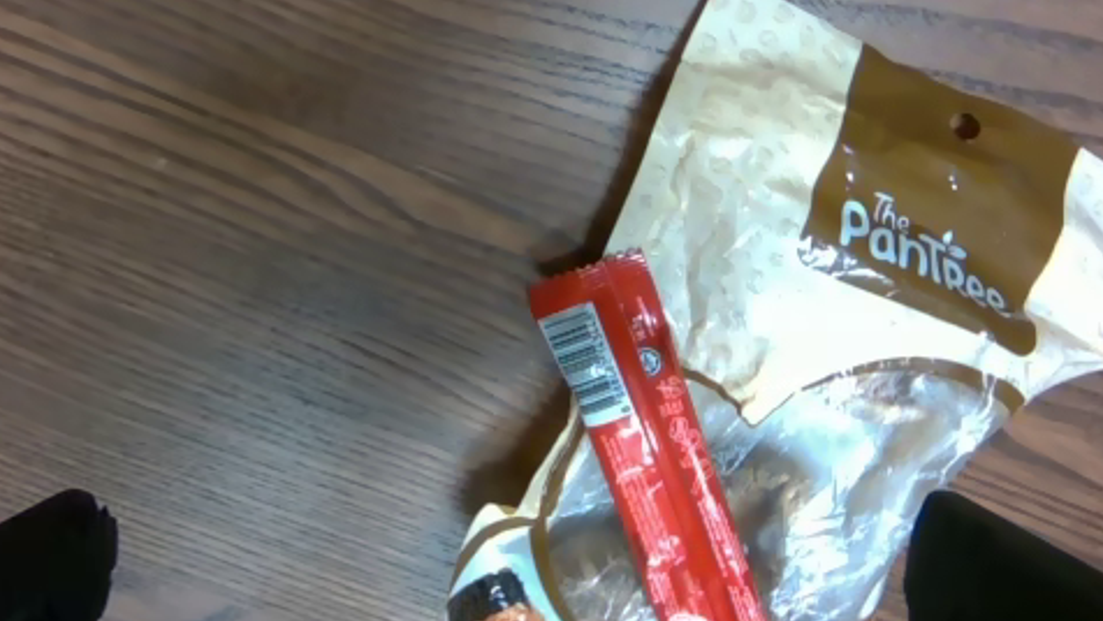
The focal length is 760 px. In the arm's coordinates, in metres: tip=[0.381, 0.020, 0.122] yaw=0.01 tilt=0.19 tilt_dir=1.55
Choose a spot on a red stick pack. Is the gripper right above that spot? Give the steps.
Red stick pack: pixel (599, 311)
Spot straight below the gripper: (491, 270)
Gap right in the picture ≈ 0.029 m
Gap up in the picture ≈ -0.006 m
Picture right, in the arm's axes = (cos(yaw), sin(yaw)) = (cos(0.01), sin(0.01)) = (1.000, 0.010)
Picture up, in the arm's axes = (-sin(yaw), cos(yaw)) = (-0.010, 1.000)
Move = gap right * picture right + gap up * picture up = 0.029 * (1.000, 0.010) + (-0.006) * (-0.010, 1.000) = (0.029, -0.006) m
New position = tip + move = (0.381, 0.020) + (0.029, -0.006) = (0.410, 0.014) m
Length of the move = sqrt(0.029^2 + (-0.006)^2) = 0.030 m
Lined up (within 0.02 m)? 0.030 >= 0.02, so no
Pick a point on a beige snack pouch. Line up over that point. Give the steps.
Beige snack pouch: pixel (907, 256)
Spot straight below the gripper: (491, 270)
Gap right in the picture ≈ 0.106 m
Gap up in the picture ≈ 0.012 m
Picture right, in the arm's axes = (cos(yaw), sin(yaw)) = (cos(0.01), sin(0.01)) = (1.000, 0.010)
Picture up, in the arm's axes = (-sin(yaw), cos(yaw)) = (-0.010, 1.000)
Move = gap right * picture right + gap up * picture up = 0.106 * (1.000, 0.010) + 0.012 * (-0.010, 1.000) = (0.106, 0.013) m
New position = tip + move = (0.381, 0.020) + (0.106, 0.013) = (0.487, 0.033) m
Length of the move = sqrt(0.106^2 + 0.013^2) = 0.107 m
Lined up already (within 0.02 m)? 0.107 >= 0.02, so no
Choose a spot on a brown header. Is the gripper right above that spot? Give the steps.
Brown header: pixel (939, 193)
Spot straight below the gripper: (491, 270)
Gap right in the picture ≈ 0.116 m
Gap up in the picture ≈ 0.027 m
Picture right, in the arm's axes = (cos(yaw), sin(yaw)) = (cos(0.01), sin(0.01)) = (1.000, 0.010)
Picture up, in the arm's axes = (-sin(yaw), cos(yaw)) = (-0.010, 1.000)
Move = gap right * picture right + gap up * picture up = 0.116 * (1.000, 0.010) + 0.027 * (-0.010, 1.000) = (0.116, 0.028) m
New position = tip + move = (0.381, 0.020) + (0.116, 0.028) = (0.497, 0.048) m
Length of the move = sqrt(0.116^2 + 0.028^2) = 0.119 m
Lined up (within 0.02 m)? 0.119 >= 0.02, so no
